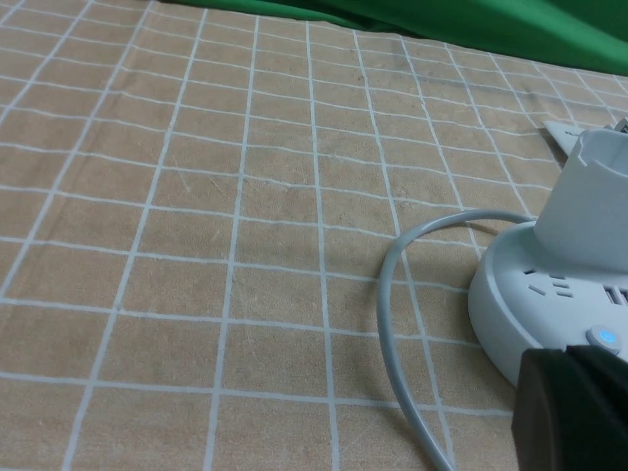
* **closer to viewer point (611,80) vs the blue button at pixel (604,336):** The blue button at pixel (604,336)
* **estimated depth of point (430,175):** 16.5 inches
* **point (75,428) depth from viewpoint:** 9.1 inches
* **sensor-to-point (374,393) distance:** 10.4 inches
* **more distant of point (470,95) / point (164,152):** Point (470,95)
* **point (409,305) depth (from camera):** 12.3 inches
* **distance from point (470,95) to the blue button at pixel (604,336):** 12.8 inches
